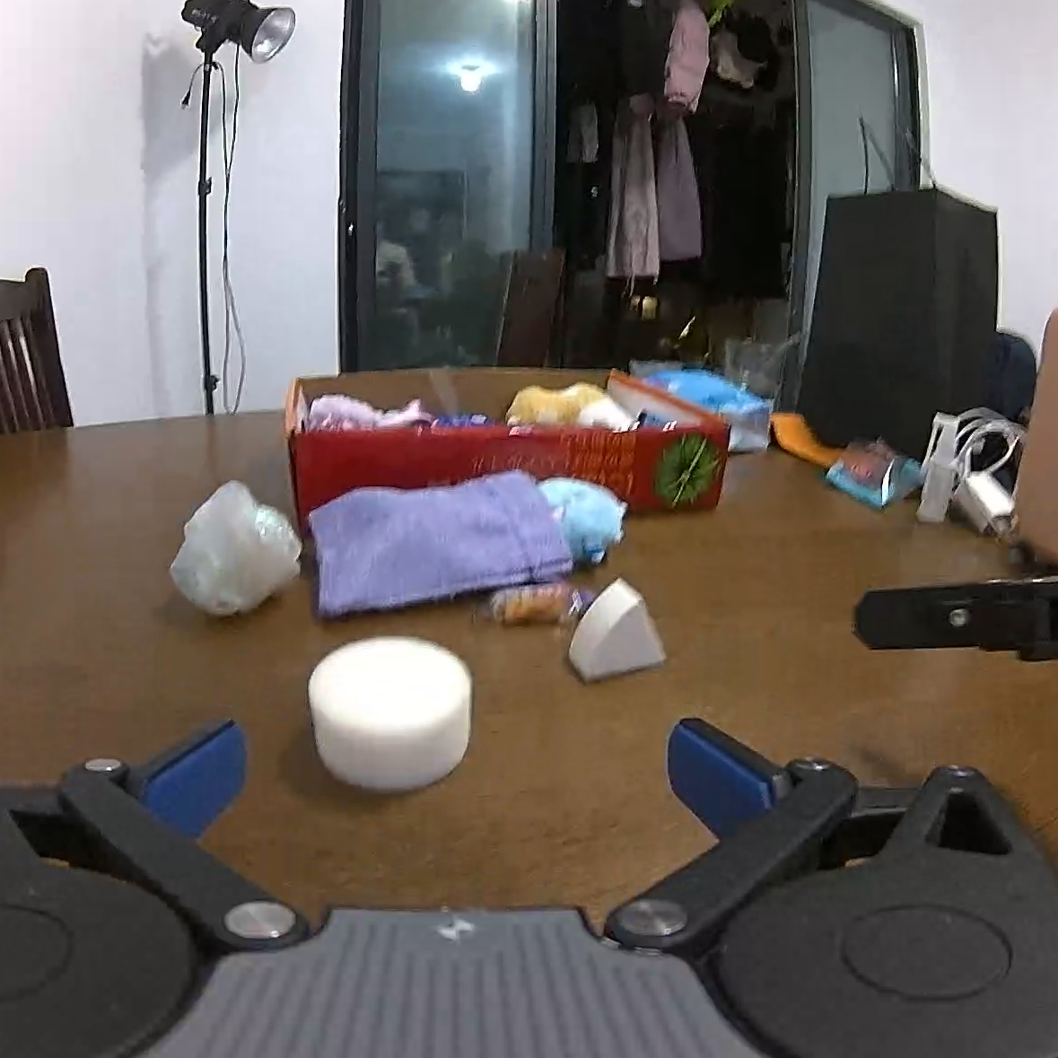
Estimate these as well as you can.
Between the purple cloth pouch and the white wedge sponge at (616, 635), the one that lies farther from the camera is the purple cloth pouch.
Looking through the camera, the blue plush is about 38.6 centimeters away.
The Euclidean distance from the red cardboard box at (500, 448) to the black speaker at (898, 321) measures 49.8 centimeters.
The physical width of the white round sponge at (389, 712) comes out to 5.7 centimeters.
